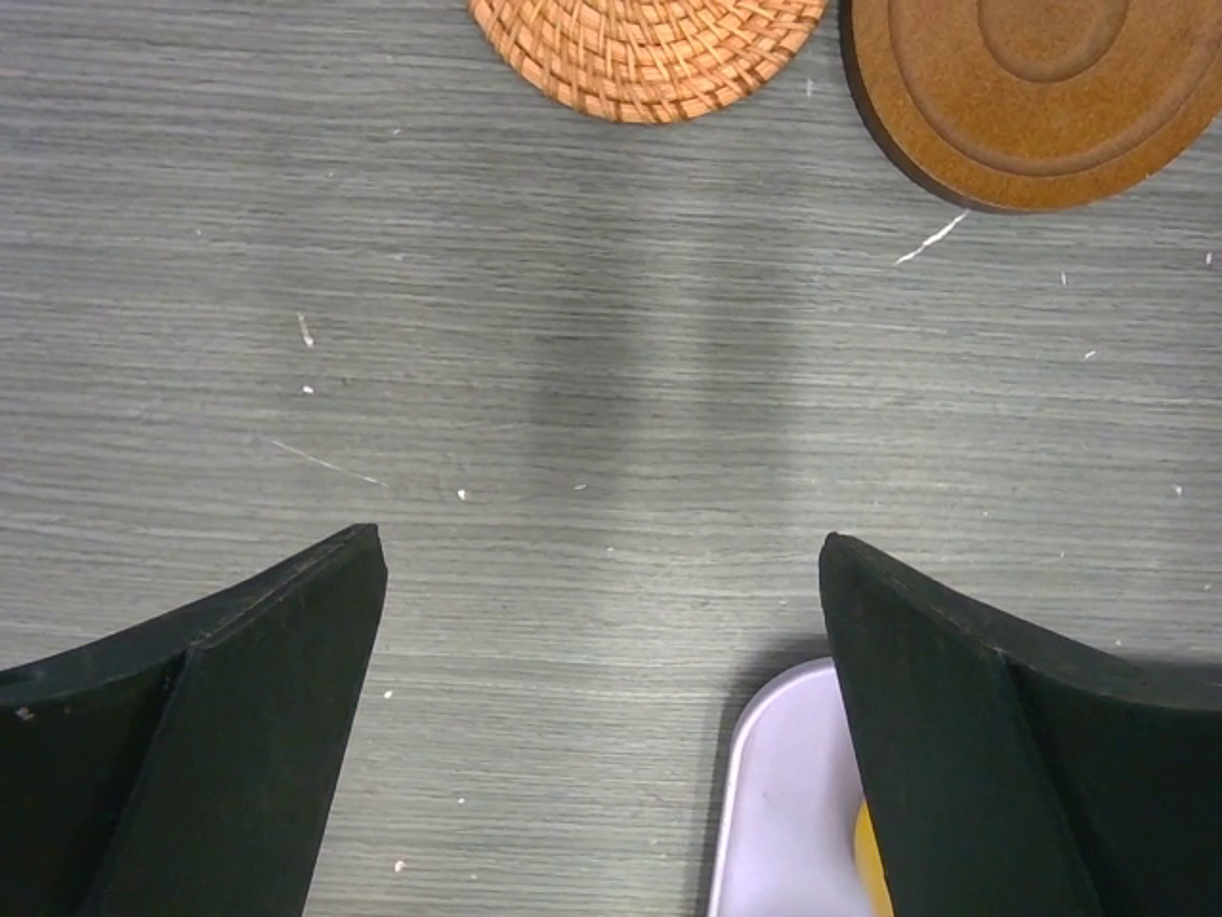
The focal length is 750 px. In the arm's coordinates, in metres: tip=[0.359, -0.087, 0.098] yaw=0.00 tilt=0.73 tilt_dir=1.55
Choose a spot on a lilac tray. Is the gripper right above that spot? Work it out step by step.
Lilac tray: pixel (791, 784)
Where the gripper would land: (595, 477)
Offset right in the image ≈ 0.067 m
Offset up in the image ≈ -0.104 m
Image right, in the arm's axes = (cos(yaw), sin(yaw)) = (cos(0.00), sin(0.00)) = (1.000, 0.000)
Image up, in the arm's axes = (-sin(yaw), cos(yaw)) = (0.000, 1.000)
Move = offset right × image right + offset up × image up = 0.067 × (1.000, 0.000) + (-0.104) × (0.000, 1.000) = (0.067, -0.104) m
New position = tip + move = (0.359, -0.087) + (0.067, -0.104) = (0.426, -0.191) m
Length of the move = √(0.067² + (-0.104)²) = 0.124 m
Lined up (within 0.02 m)? 0.124 ≥ 0.02, so no
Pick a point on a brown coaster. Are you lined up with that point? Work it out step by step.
Brown coaster: pixel (1012, 104)
Where the gripper would land: (595, 477)
Offset right in the image ≈ 0.112 m
Offset up in the image ≈ 0.107 m
Image right, in the arm's axes = (cos(yaw), sin(yaw)) = (cos(0.00), sin(0.00)) = (1.000, 0.000)
Image up, in the arm's axes = (-sin(yaw), cos(yaw)) = (0.000, 1.000)
Move = offset right × image right + offset up × image up = 0.112 × (1.000, 0.000) + 0.107 × (0.000, 1.000) = (0.112, 0.107) m
New position = tip + move = (0.359, -0.087) + (0.112, 0.107) = (0.471, 0.020) m
Length of the move = √(0.112² + 0.107²) = 0.155 m
Lined up (within 0.02 m)? 0.155 ≥ 0.02, so no
